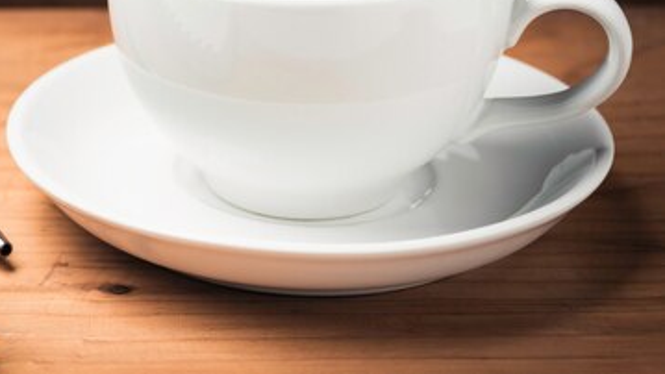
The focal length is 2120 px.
Question: What distance separates the cup rim from the camera? Answer in mm.
Answer: 460

